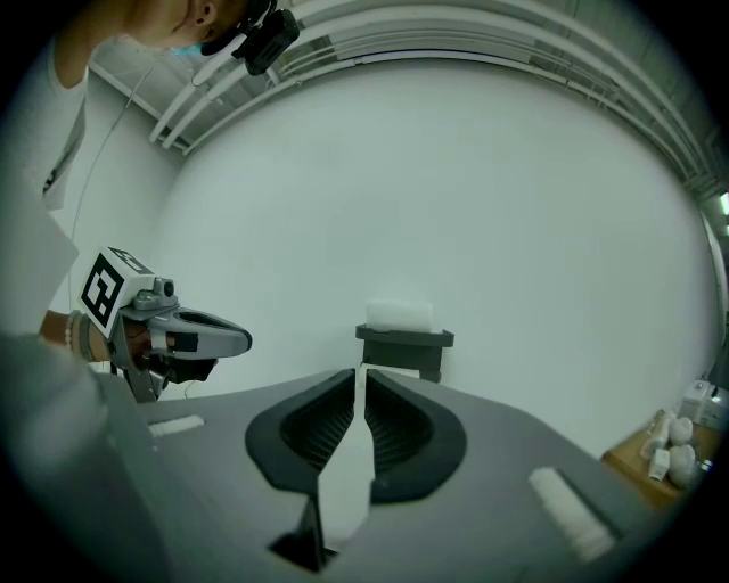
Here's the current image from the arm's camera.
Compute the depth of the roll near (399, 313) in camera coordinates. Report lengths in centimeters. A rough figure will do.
The distance between the lens and the roll near (399, 313) is 27 cm.
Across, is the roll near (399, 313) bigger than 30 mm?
yes
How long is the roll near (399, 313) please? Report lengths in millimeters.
Lengthwise, the roll near (399, 313) comes in at around 105 mm.
